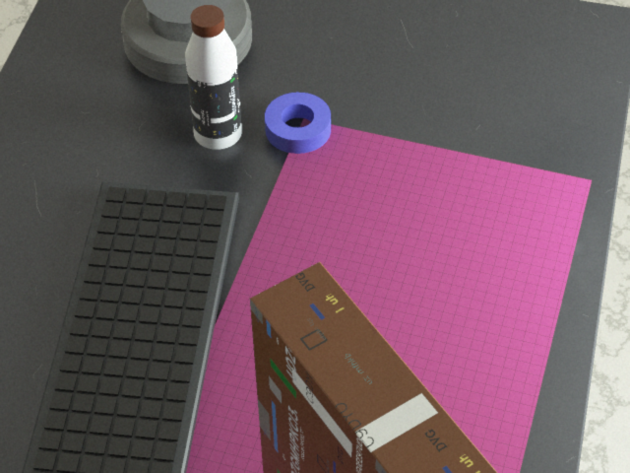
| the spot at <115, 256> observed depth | 1.29 m |
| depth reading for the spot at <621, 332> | 2.29 m |
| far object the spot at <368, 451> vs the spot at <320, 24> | The spot at <320, 24> |
